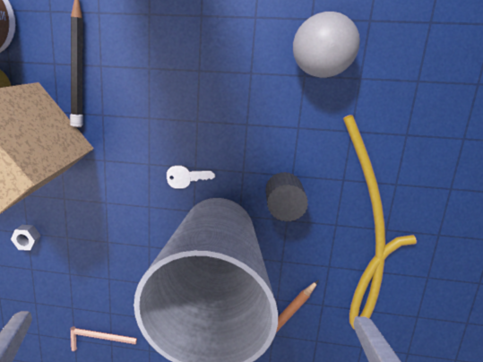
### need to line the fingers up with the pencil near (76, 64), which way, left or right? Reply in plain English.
Left!

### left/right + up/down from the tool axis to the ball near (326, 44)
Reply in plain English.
0.076m to the right and 0.063m up should do it.

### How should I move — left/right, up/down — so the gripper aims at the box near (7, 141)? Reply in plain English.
You'd go 0.113m to the left and 0.009m up.

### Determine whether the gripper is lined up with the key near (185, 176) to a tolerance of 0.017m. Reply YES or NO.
NO.

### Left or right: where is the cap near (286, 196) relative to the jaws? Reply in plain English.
From what I can see, right.

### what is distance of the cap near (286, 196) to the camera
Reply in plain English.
Depth: 0.248m.

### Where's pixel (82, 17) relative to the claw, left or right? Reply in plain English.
From what I can see, left.

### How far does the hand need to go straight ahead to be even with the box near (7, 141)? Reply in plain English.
It's 0.121m.

